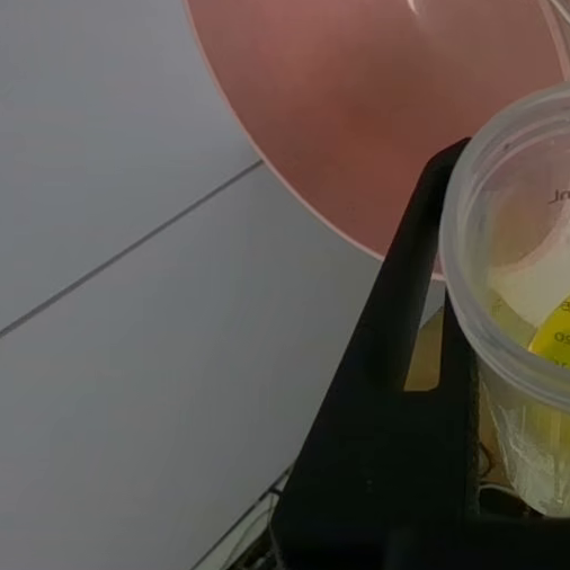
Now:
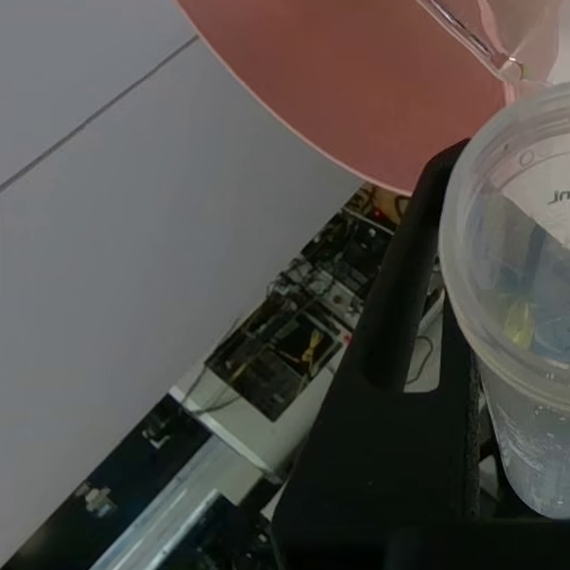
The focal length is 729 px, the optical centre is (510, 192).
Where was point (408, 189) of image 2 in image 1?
hidden
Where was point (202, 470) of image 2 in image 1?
out of view
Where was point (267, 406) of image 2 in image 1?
out of view
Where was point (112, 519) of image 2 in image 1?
out of view
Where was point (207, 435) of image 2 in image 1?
out of view
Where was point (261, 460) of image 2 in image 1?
out of view
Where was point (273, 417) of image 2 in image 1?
out of view
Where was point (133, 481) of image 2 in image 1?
out of view
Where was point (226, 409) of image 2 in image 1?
out of view
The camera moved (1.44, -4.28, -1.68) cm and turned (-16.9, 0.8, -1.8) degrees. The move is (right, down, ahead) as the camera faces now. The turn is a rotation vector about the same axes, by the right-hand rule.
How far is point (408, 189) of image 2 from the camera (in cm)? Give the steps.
Same point in image 1: hidden, so can't triangulate
Depth by eye ~ 24.8 cm
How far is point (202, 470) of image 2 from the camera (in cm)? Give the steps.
Same point in image 1: out of view, so can't triangulate
Depth by eye ~ 256.5 cm
